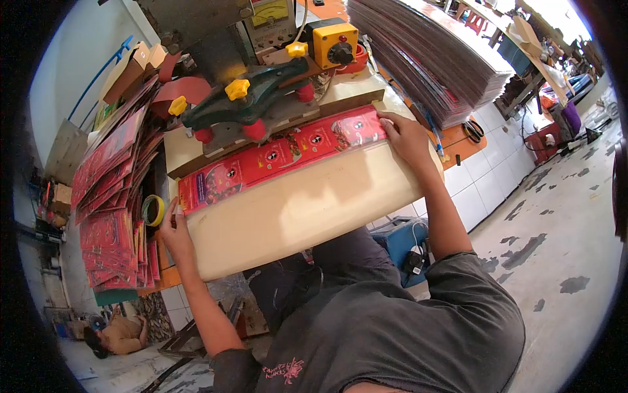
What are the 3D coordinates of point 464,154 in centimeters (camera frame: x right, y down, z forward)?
(39.0, -10.0, 44.0)

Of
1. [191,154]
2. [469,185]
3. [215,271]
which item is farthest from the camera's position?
[469,185]

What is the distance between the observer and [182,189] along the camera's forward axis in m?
0.429

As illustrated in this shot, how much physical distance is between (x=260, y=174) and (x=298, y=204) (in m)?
0.110

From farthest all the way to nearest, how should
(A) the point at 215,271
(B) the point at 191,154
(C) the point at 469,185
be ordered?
(C) the point at 469,185 → (B) the point at 191,154 → (A) the point at 215,271

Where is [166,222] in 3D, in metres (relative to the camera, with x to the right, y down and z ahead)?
(-0.364, 0.072, 0.364)

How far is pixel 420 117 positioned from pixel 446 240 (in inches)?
12.50

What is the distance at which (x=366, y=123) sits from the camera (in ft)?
1.487

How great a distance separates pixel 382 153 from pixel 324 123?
152 mm

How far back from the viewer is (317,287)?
48.3 centimetres

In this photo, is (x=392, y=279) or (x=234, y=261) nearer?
(x=234, y=261)

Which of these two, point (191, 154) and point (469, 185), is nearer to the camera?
point (191, 154)

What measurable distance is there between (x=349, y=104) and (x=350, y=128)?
7.3cm

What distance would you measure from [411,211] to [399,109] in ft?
2.864

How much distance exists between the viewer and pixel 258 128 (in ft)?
1.115

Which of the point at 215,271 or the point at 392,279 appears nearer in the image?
the point at 215,271

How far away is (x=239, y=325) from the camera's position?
106.5cm

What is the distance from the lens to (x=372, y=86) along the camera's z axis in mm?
488

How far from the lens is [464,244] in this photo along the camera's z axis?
1.136 feet

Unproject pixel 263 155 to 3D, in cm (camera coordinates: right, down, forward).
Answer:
(-13.2, -8.3, 44.1)

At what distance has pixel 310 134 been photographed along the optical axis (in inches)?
17.81

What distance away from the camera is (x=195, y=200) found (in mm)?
418

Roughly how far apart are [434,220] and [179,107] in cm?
53.4
